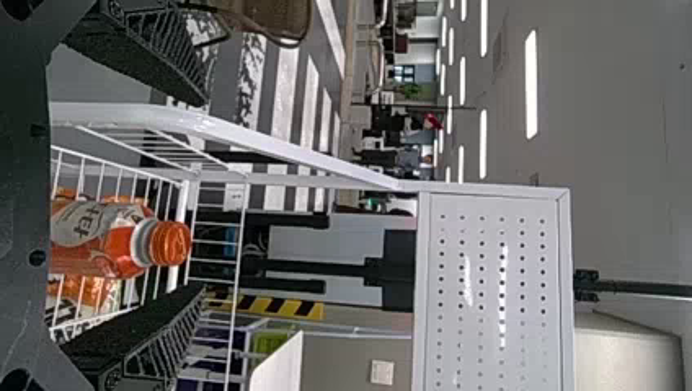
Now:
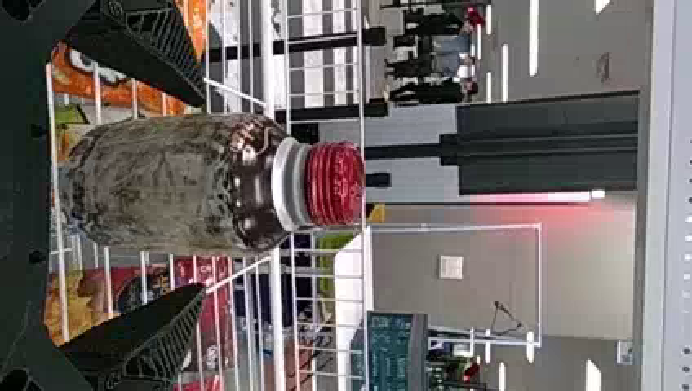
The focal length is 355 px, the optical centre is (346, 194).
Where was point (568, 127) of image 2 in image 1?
hidden
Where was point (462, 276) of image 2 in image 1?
[392, 382]
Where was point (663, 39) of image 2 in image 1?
[419, 300]
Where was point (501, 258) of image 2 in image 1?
hidden
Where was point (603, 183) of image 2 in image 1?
hidden
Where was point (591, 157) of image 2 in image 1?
hidden
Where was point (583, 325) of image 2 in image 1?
out of view
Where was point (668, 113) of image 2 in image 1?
[422, 348]
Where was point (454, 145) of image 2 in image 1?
[376, 268]
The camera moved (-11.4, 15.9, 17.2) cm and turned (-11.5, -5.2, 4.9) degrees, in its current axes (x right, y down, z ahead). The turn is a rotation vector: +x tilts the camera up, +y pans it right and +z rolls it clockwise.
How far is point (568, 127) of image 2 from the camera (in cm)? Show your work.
In image 1: hidden, so can't triangulate
Depth ≈ 113.1 cm
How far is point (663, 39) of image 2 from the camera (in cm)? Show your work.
In image 1: (419, 300)
Lens distortion: small
With the camera's turn undone = (419, 300) rotated by (11.5, 5.2, -4.9) degrees = (456, 220)
Shift in x = 456 − 663 = -207 px
Pixels from centre = 456 − 346 = 110 px
Depth = (focal length × move right − pixels from centre × move ahead) ÷ shift = (355 × (-11.4) − 110 × 17.2) ÷ (-207) = (-4047 − 1892) ÷ (-207) = -5939 ÷ (-207) = 28.7 cm
